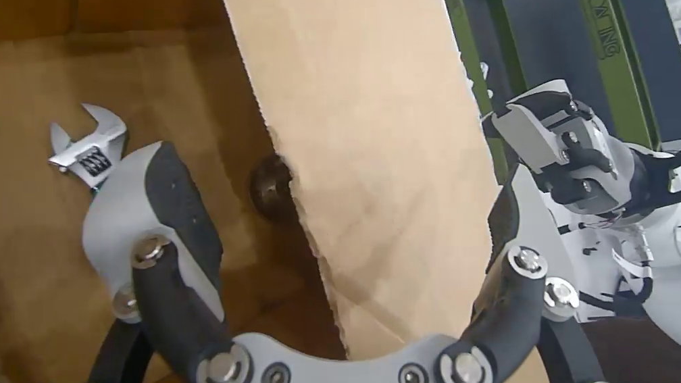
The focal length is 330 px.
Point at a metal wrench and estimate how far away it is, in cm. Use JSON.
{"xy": [89, 153], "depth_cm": 18.6}
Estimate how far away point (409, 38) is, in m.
0.17
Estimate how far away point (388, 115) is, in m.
0.15
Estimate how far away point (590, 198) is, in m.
0.22
